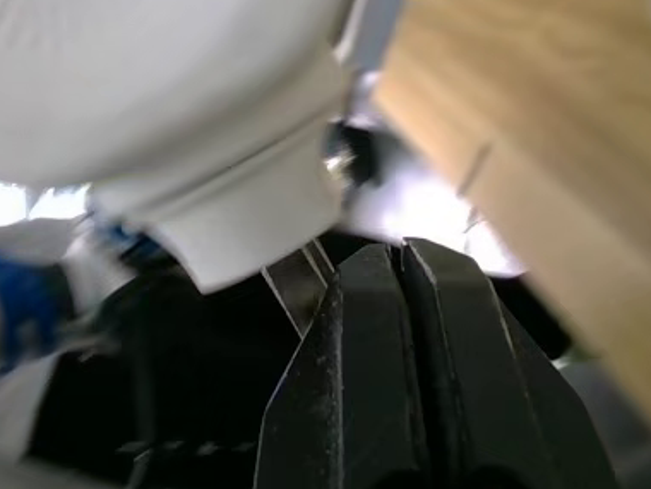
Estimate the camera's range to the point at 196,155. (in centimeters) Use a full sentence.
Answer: The z-distance from the camera to the point at 196,155 is 7.4 cm.
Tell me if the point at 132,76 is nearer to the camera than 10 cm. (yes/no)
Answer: Yes
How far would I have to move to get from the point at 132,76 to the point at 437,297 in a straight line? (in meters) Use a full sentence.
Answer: A string stretched from the point at 132,76 to the point at 437,297 would measure 0.040 m.
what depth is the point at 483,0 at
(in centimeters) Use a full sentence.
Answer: The depth of the point at 483,0 is 48.4 cm.
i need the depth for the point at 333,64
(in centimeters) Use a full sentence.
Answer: The camera is separated from the point at 333,64 by 7.8 cm.
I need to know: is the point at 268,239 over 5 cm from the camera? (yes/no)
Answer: Yes
